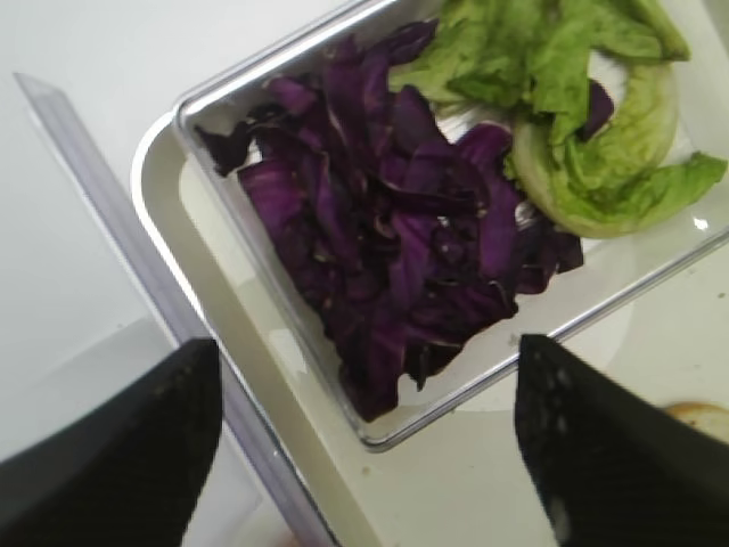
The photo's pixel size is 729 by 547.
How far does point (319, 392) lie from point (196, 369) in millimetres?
136

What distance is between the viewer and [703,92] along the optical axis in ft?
0.786

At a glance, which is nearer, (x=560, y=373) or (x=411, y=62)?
(x=560, y=373)

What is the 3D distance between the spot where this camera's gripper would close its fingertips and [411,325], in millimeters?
94

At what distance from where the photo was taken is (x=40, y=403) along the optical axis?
8.95 inches

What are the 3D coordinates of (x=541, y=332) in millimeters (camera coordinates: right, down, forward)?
(76, 36, 240)

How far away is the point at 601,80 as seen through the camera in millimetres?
235

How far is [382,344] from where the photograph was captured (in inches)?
8.30

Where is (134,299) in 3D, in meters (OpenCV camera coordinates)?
(-0.094, 0.021, 0.228)

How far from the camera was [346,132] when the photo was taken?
20.1cm

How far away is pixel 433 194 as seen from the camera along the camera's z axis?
217mm

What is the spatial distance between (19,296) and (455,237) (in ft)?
0.576

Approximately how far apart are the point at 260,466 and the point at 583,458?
6.94 inches

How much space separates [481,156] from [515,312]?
6.3cm

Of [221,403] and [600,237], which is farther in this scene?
[600,237]

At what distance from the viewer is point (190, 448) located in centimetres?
10.2

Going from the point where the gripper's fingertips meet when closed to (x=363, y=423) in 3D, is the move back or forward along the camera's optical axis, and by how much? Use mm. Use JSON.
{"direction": "forward", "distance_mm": 73}

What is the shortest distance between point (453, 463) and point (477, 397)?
1.18 inches

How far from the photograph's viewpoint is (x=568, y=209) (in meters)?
0.223

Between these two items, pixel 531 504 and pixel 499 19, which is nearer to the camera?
pixel 499 19

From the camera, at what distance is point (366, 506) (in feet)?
0.780

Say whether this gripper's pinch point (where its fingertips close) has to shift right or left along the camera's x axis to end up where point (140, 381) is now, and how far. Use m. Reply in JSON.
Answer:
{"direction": "left", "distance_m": 0.040}

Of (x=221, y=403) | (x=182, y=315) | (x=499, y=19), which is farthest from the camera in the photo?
(x=182, y=315)

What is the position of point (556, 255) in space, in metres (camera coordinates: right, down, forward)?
(0.078, 0.003, 0.229)

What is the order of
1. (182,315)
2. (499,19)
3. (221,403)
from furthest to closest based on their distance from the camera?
(182,315) > (499,19) > (221,403)

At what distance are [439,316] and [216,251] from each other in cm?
9.3

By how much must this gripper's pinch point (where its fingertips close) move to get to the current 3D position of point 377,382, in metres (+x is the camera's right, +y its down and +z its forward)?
(0.004, 0.022, 0.083)
